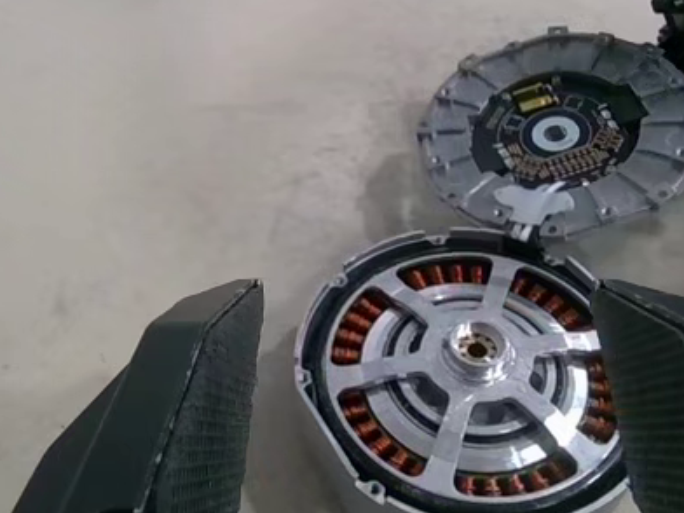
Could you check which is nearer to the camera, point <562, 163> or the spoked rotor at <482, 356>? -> The spoked rotor at <482, 356>.
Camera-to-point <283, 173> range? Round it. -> 26 cm.
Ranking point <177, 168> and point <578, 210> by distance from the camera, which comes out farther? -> Point <177, 168>.
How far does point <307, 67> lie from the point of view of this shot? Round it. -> 31 cm.
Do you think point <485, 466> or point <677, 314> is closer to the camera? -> Point <677, 314>.
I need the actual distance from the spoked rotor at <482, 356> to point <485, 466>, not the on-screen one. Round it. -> 3 cm.
